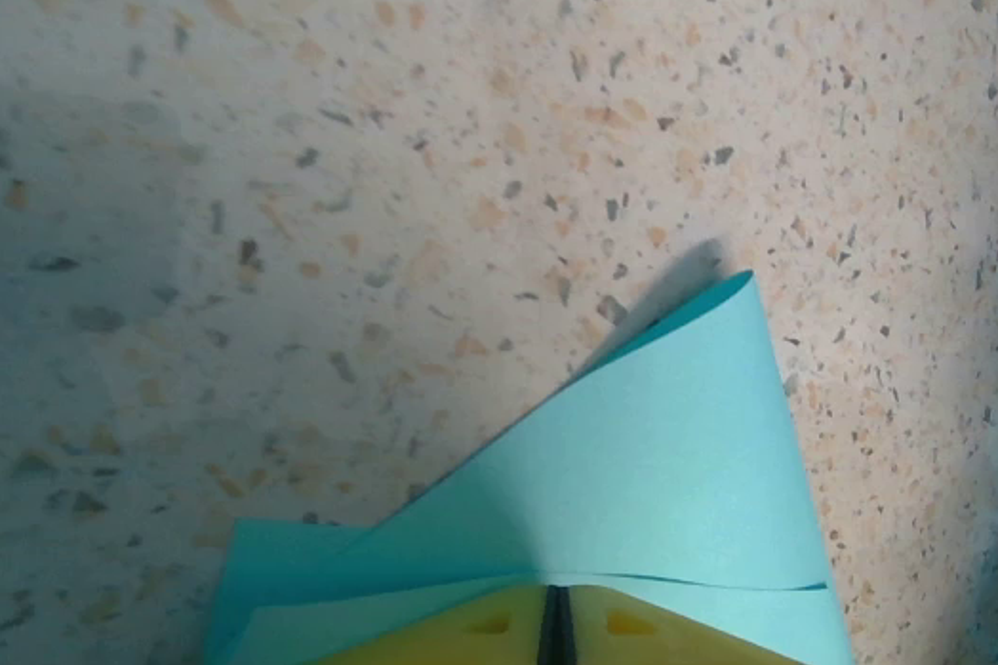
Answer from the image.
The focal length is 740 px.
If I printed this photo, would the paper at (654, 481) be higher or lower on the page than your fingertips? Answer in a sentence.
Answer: In the photo, the paper at (654, 481) appears higher than the fingertips.
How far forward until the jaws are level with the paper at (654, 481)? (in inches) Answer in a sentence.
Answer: The approach-axis offset between the TCP and the paper at (654, 481) is 0.6 inches.
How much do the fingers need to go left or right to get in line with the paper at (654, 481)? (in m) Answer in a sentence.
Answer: I need to move sideways to line up with the paper at (654, 481), and the move is 0.013 meters to the right.
